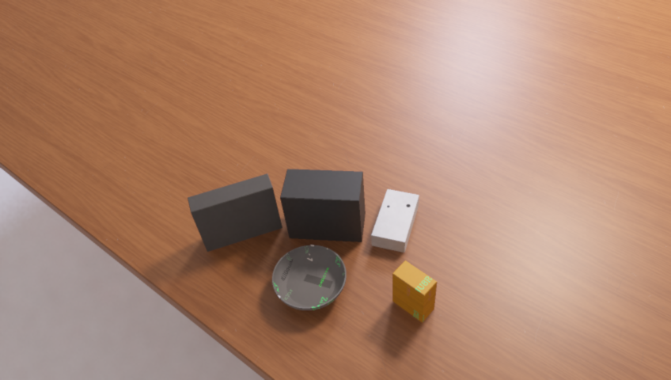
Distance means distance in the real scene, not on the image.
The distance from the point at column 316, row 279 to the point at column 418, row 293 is 157 mm.
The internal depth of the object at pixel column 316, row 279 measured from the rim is 21 mm.
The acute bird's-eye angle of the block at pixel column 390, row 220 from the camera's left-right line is 72 deg.
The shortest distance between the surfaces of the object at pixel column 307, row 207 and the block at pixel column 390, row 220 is 15 mm.
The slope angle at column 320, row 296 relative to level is 0 deg.
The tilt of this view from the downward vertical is 42 deg.
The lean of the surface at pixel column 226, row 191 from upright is 90 deg.
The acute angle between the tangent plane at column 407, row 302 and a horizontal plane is 90 deg.
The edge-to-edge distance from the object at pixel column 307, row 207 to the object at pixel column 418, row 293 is 98 mm.
